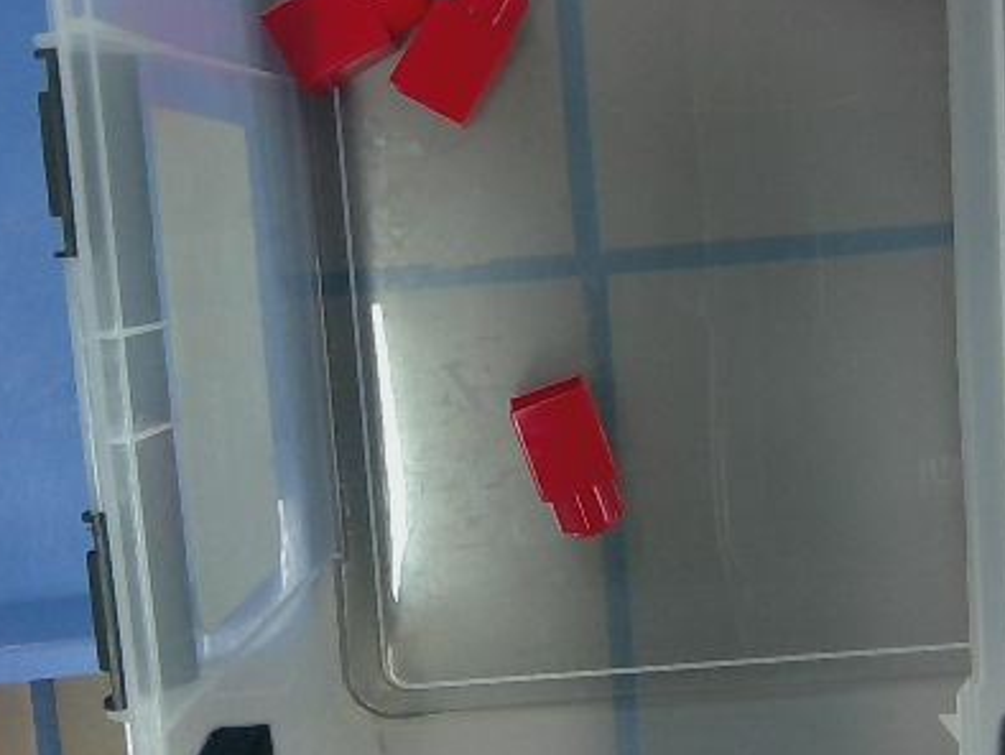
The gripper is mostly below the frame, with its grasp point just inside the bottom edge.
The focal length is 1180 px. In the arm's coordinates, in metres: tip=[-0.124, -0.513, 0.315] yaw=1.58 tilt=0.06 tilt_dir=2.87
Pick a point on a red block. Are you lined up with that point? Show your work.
Red block: pixel (562, 437)
Going straight down, the gripper lands at: (564, 437)
Gap right in the picture: about -0.001 m
Gap up in the picture: about 0.000 m
Picture right, in the arm's axes = (cos(yaw), sin(yaw)) = (cos(1.58), sin(1.58)) = (-0.009, 1.000)
Picture up, in the arm's axes = (-sin(yaw), cos(yaw)) = (-1.000, -0.009)
Move = gap right * picture right + gap up * picture up = -0.001 * (-0.009, 1.000) + 0.000 * (-1.000, -0.009) = (0.000, -0.001) m
New position = tip + move = (-0.124, -0.513) + (0.000, -0.001) = (-0.124, -0.514) m
Distance to move = sqrt(0.000^2 + (-0.001)^2) = 0.001 m
Lined up (within 0.02 m)? 0.001 < 0.02, so yes
